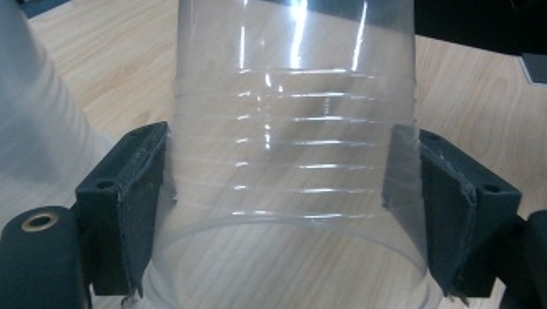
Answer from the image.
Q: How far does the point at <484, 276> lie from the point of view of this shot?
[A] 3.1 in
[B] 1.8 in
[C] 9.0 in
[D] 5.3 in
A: A
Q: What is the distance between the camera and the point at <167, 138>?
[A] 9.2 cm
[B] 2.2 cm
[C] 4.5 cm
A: A
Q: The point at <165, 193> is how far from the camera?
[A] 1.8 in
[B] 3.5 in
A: B
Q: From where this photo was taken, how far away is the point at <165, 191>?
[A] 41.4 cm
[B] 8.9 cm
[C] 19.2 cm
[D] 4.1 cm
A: B
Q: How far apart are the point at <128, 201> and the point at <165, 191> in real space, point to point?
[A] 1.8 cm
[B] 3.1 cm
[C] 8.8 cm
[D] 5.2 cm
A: A
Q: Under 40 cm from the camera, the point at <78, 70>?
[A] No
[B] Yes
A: B
